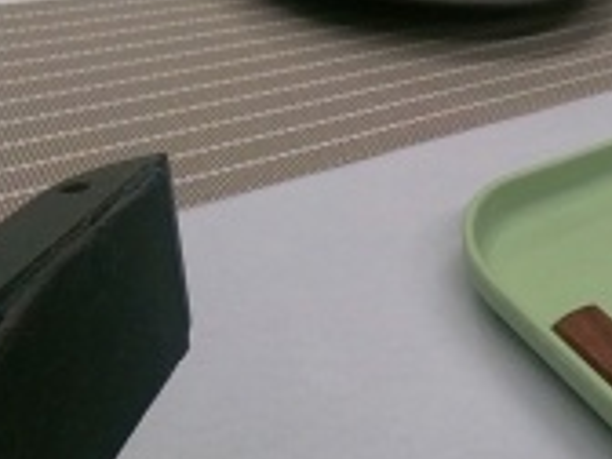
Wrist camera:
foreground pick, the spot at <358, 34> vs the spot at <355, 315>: The spot at <355, 315>
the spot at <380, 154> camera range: 10.3 in
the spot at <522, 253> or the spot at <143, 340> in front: The spot at <143, 340>
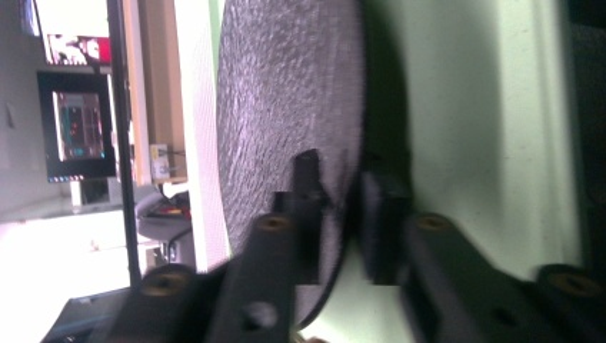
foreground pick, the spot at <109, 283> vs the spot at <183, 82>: The spot at <183, 82>
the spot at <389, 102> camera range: 5.2 in
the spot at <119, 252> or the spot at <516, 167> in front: The spot at <516, 167>
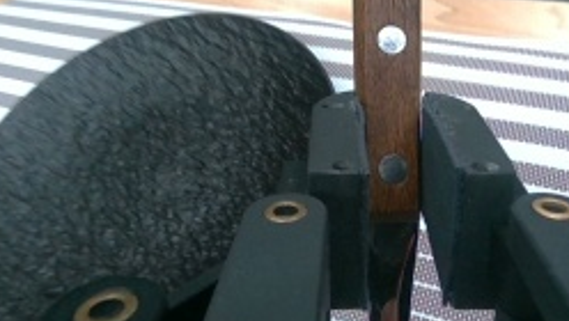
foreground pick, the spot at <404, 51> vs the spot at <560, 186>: The spot at <404, 51>
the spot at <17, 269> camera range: 10.3 in
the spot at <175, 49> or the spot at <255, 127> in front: The spot at <255, 127>
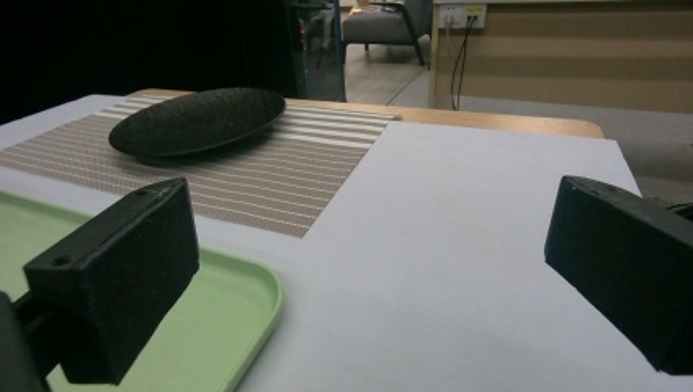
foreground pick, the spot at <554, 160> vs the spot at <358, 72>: The spot at <554, 160>
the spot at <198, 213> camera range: 12.0 in
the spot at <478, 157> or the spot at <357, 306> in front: The spot at <357, 306>
